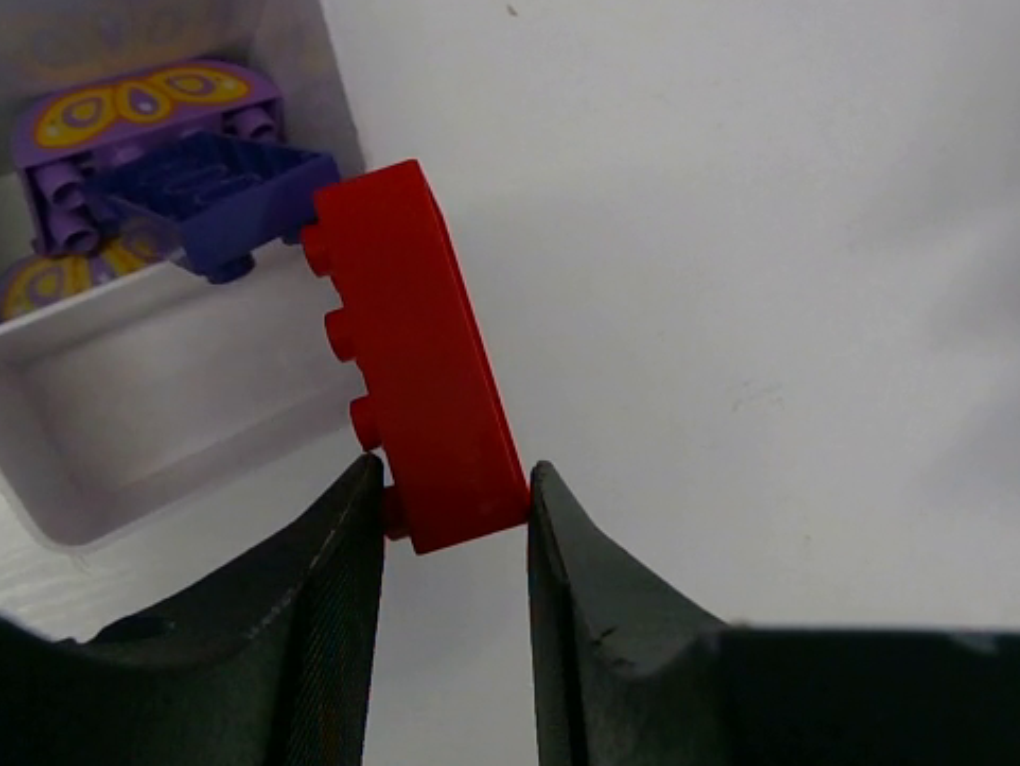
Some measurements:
- A hand sweeping in sideways from the left side of the frame would come level with which one first, the red brick-shaped lego at (403, 321) or the purple lego at (90, 130)?
= the purple lego
- Would moving the red brick-shaped lego at (403, 321) a bit to the left, as the camera sees it, bring it sideways closer to the purple lego at (90, 130)?
= yes
